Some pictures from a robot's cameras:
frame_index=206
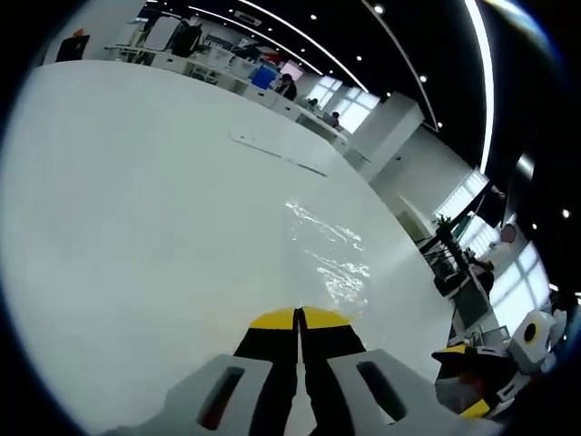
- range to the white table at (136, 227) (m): 0.13
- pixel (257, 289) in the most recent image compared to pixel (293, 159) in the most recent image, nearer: pixel (257, 289) in the most recent image
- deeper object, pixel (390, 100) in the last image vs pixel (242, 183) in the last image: pixel (390, 100) in the last image
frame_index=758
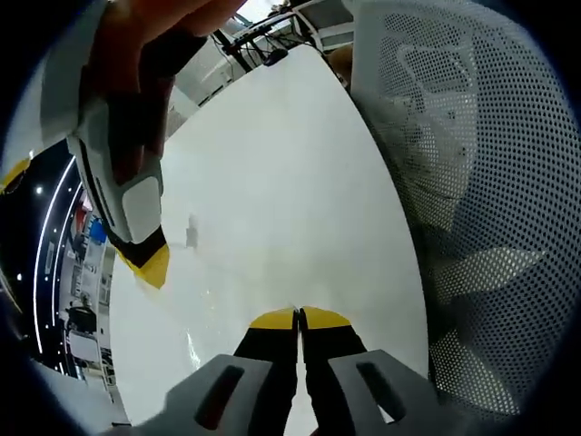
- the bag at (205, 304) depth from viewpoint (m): 0.23
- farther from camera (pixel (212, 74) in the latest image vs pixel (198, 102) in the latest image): pixel (198, 102) in the latest image
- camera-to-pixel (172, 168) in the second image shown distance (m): 0.54
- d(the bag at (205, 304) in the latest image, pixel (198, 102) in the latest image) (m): 4.66
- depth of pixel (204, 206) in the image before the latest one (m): 0.21
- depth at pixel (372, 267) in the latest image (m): 0.15
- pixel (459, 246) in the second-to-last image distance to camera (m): 0.58
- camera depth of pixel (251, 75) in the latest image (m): 0.56
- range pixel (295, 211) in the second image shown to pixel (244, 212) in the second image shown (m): 0.08
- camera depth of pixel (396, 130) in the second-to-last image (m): 3.12
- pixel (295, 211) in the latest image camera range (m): 0.21
